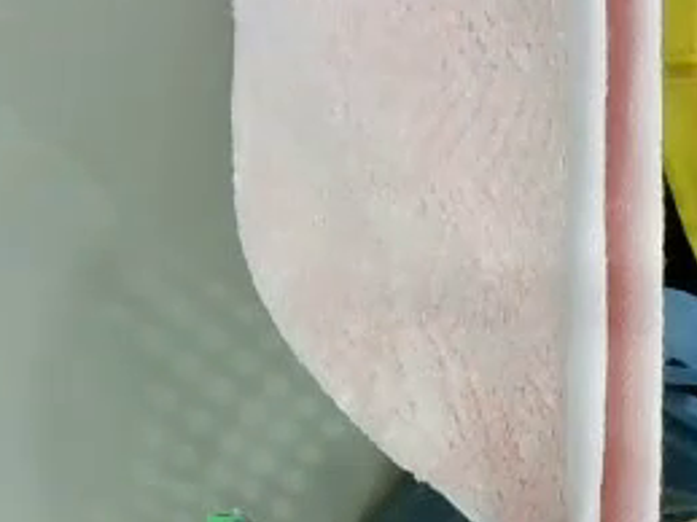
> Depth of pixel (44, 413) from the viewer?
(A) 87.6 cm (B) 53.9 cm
(B) 53.9 cm
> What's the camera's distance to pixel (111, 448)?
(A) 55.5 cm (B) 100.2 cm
(A) 55.5 cm
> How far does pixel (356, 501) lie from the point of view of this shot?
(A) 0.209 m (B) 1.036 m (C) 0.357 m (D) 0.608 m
(D) 0.608 m
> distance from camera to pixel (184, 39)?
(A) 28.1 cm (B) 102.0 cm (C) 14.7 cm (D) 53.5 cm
(D) 53.5 cm
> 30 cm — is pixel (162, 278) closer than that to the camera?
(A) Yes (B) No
(B) No
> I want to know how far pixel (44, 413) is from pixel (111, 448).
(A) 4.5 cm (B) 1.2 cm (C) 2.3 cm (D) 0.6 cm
(A) 4.5 cm
